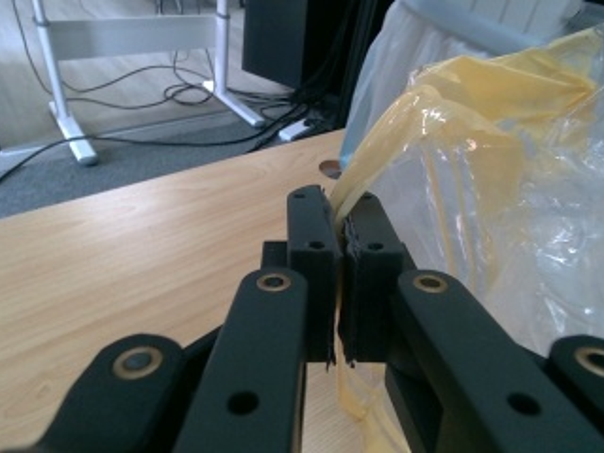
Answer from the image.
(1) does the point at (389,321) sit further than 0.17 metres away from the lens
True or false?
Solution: False.
